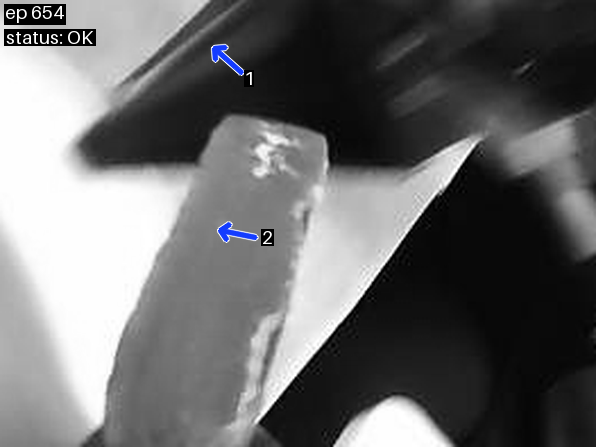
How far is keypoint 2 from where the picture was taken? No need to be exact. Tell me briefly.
Somewhere near 5 inches.

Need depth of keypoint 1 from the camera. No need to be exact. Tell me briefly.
Estimated at 9 inches.

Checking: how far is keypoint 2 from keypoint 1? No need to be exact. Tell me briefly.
Looks like 5 inches.

